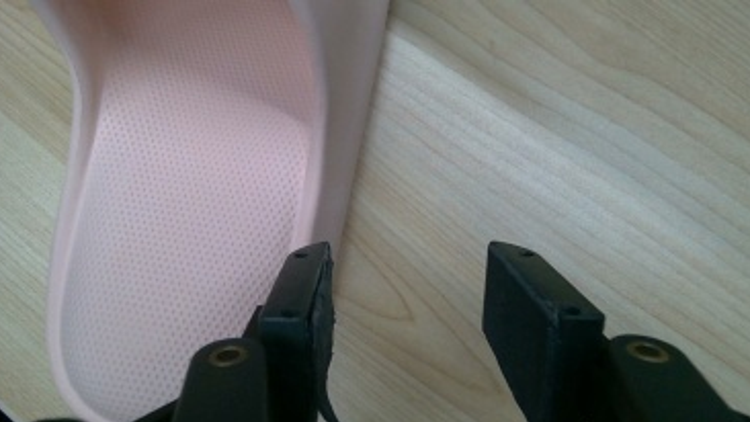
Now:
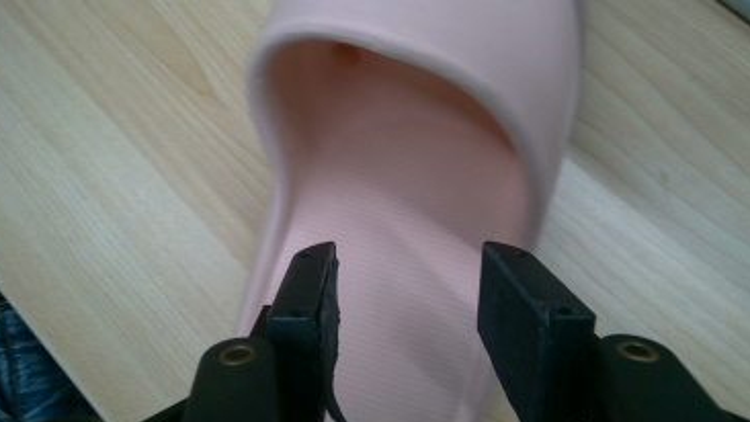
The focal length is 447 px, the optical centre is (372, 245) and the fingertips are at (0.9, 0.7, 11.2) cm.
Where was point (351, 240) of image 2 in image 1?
[166, 139]
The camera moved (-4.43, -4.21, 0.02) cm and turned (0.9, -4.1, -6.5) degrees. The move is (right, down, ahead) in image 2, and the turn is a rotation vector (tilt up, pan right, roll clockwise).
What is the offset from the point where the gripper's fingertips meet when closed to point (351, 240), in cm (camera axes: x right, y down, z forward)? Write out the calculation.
Same point in image 1: (166, 139)
Lens distortion: small
Without the rotation = (166, 139) rotated by (-0.9, 4.1, 6.5) degrees = (217, 129)
Disparity in x = 217 - 351 = -134 px
Pixels from centre = 217 - 372 = -155 px
Depth = (focal length * move right - pixels from centre * move ahead) / disparity = (447 * (-4.43) - (-155) * 0.02) / (-134) = (-1980.21 - (-3.1)) / (-134) = -1977.11 / (-134) = 14.8 cm
Right of the camera = (x - centre x) * depth / focal length = (351 - 372) * 14.8 / 447 = -0.7 cm
Down from the camera = (y - centre y) * depth / focal length = (240 - 245) * 14.8 / 447 = -0.2 cm
From the fingertips = (right, down, depth) - fingertips = (-0.7, -0.2, 14.8) - (0.9, 0.7, 11.2) = (-1.6, -0.9, 3.6) cm
Between the fingers? no
